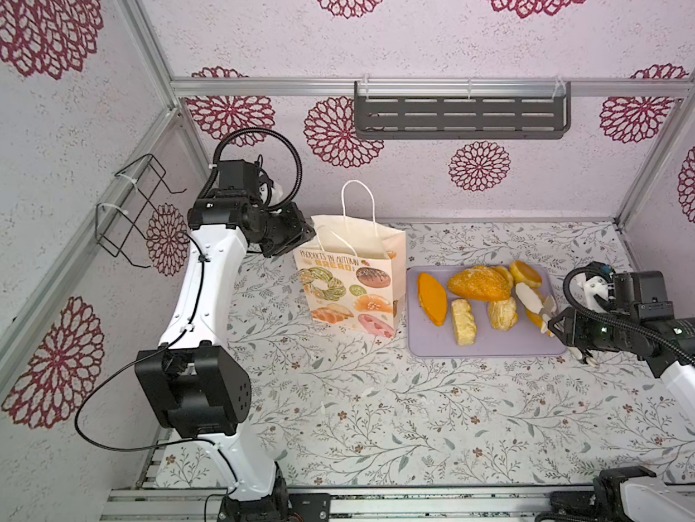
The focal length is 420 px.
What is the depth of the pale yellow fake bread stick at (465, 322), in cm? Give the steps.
Edges: (462, 298), (468, 345)
Physical span ≈ 11.2 cm
Span in pixels = √((468 - 462)² + (345 - 298)²) = 47 px
Distance from the camera = focal length × physical span / span in pixels = 420 × 11.2 / 47 = 100.1 cm
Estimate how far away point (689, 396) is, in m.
0.488
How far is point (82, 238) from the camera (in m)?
0.697
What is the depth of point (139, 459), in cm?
85.3
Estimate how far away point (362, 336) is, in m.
0.996
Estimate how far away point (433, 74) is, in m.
0.943
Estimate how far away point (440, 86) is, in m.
0.934
